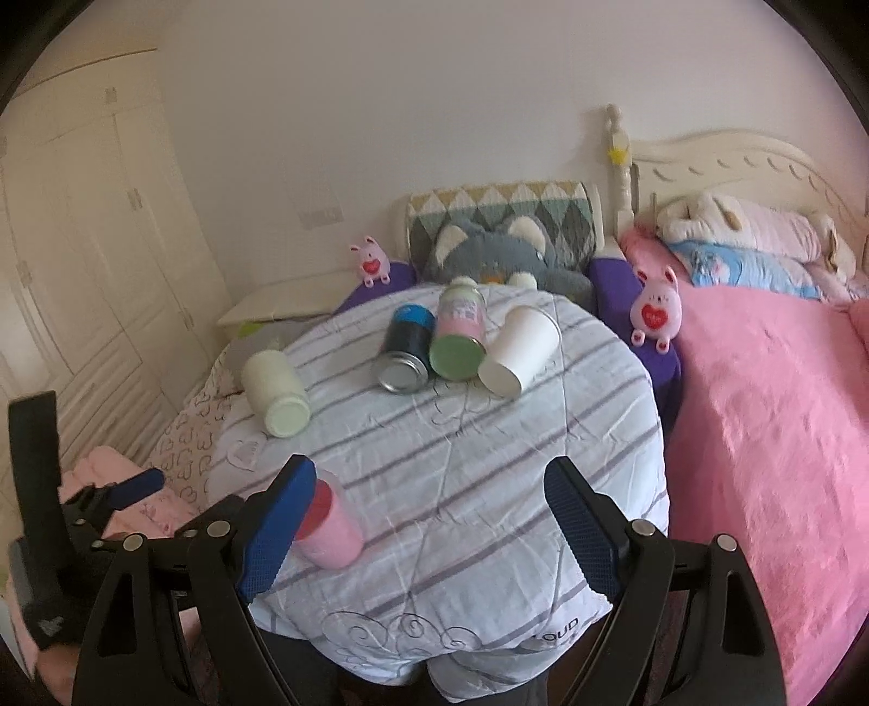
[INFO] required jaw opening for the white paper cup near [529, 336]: 0.060 metres
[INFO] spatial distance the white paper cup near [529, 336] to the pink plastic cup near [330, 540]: 0.267 metres
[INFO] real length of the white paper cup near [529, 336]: 0.104 metres
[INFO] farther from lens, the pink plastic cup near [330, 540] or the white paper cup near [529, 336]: The white paper cup
